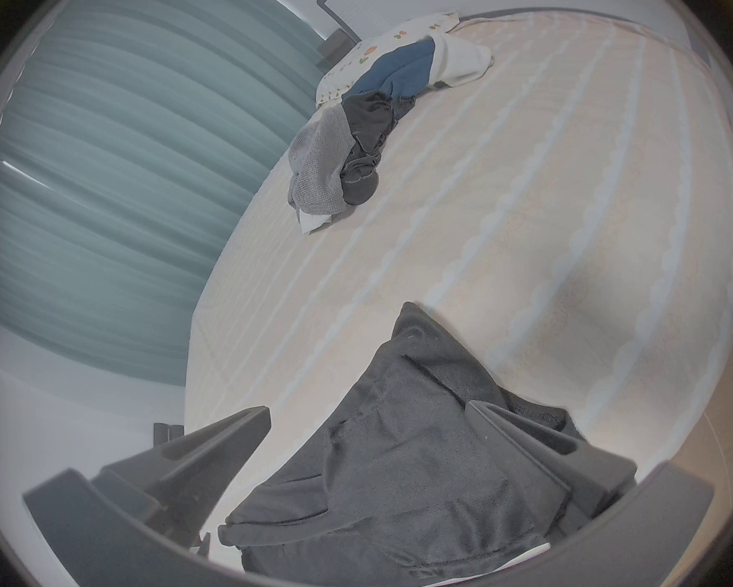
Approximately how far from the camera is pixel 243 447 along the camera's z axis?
0.210 ft

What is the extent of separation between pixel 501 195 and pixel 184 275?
1.86m

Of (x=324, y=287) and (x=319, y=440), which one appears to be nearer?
(x=319, y=440)

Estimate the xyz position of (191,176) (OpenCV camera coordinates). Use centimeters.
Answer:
(-107.7, -73.7, 99.5)

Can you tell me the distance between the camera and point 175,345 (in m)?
1.52

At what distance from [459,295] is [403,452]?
140 millimetres

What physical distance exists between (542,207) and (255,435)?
0.26 meters

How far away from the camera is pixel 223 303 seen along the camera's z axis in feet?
2.23

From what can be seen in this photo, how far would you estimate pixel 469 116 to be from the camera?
24.1 cm

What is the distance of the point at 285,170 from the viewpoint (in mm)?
758

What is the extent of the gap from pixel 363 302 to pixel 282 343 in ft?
0.57

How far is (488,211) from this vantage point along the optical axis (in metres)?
0.19

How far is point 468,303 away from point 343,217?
247 millimetres

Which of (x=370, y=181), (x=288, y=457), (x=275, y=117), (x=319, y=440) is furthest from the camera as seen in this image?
(x=275, y=117)

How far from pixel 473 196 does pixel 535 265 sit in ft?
0.32

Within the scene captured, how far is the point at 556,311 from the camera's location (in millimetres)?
126

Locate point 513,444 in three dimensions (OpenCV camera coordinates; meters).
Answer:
(0.048, 0.048, 0.052)

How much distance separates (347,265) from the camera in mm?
292

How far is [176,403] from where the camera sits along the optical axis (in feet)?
5.28

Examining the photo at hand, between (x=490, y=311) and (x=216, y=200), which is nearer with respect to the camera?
(x=490, y=311)

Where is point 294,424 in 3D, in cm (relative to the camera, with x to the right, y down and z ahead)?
(-9.9, 17.8, 25.6)

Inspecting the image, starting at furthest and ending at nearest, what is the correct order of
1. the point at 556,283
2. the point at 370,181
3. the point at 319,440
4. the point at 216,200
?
the point at 216,200, the point at 370,181, the point at 319,440, the point at 556,283

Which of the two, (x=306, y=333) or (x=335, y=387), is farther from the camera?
(x=306, y=333)
